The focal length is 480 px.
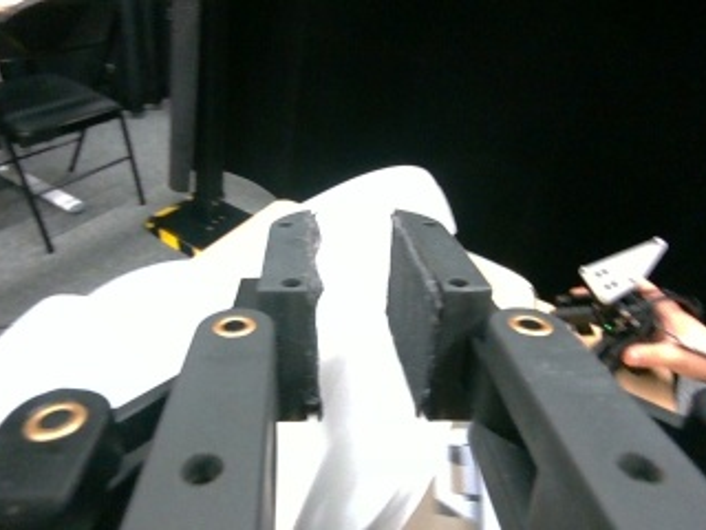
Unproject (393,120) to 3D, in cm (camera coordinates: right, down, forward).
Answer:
(10.6, -38.6, 128.7)

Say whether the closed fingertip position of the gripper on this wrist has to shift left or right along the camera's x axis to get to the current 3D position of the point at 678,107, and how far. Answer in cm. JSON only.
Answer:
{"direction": "right", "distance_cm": 60.2}

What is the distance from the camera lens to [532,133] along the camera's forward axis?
1090 millimetres

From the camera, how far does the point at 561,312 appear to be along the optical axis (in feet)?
1.934

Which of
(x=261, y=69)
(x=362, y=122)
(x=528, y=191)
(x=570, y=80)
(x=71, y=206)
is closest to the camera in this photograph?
(x=570, y=80)

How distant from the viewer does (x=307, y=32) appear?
135.4 centimetres

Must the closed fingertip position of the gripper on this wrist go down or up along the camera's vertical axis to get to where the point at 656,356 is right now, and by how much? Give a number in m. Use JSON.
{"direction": "down", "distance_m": 0.101}

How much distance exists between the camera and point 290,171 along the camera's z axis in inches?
62.69

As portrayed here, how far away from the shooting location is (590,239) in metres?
1.096

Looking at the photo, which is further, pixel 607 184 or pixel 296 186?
pixel 296 186

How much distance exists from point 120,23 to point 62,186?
72.0 centimetres

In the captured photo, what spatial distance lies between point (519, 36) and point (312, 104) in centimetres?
62.1

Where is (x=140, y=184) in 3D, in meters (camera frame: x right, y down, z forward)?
(-0.871, -0.329, 1.895)

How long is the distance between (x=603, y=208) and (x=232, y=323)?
3.718ft

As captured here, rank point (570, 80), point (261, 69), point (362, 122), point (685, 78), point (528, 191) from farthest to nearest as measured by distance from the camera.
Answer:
point (261, 69) > point (362, 122) > point (528, 191) > point (570, 80) > point (685, 78)

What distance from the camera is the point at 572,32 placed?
0.978 meters

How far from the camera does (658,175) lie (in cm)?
97.7

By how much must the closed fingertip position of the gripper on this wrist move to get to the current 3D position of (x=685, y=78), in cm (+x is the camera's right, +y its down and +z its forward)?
(60.1, -33.3, 79.6)

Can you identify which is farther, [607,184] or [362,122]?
[362,122]

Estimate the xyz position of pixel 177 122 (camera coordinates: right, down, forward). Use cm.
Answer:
(-60.3, -48.8, 160.1)

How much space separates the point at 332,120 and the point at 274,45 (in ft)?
0.996

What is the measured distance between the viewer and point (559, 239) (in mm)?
1137

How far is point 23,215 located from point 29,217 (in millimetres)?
35

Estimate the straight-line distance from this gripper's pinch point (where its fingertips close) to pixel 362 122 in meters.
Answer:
1.301

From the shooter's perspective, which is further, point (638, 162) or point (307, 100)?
point (307, 100)

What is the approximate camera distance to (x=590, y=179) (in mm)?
1052

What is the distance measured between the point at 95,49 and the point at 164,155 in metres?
0.594
